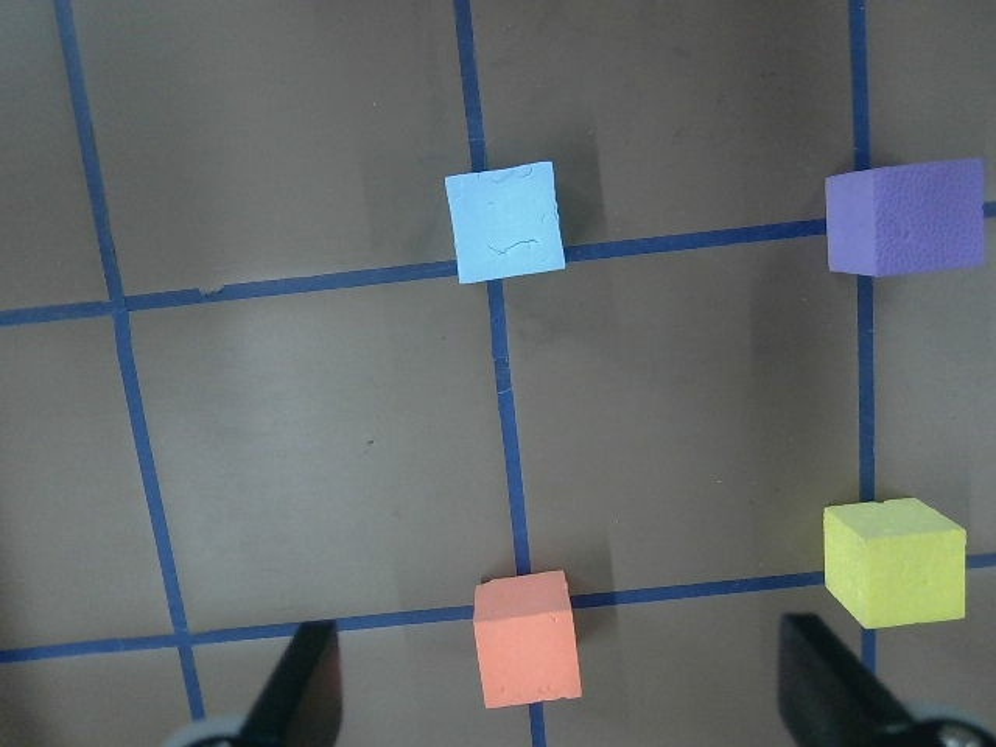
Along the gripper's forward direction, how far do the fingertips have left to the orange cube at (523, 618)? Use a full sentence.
For the fingertips to be even with the orange cube at (523, 618), the arm must advance 27.2 centimeters.
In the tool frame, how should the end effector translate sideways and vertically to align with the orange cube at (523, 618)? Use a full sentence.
Aligning the claw with the orange cube at (523, 618) in the tool frame takes 0.1 centimeters to the right and 12.4 centimeters down.
